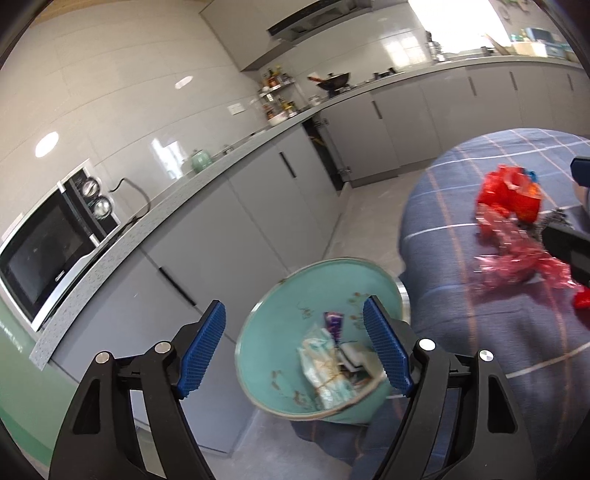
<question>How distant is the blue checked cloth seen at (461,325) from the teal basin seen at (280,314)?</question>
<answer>266 mm</answer>
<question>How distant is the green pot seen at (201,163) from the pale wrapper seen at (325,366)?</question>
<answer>1283 mm</answer>
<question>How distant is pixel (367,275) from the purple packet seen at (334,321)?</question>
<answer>123 mm</answer>
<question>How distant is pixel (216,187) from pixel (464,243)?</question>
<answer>719 mm</answer>
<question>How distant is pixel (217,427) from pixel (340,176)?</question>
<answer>1938 mm</answer>
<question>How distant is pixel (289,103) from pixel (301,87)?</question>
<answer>221 mm</answer>
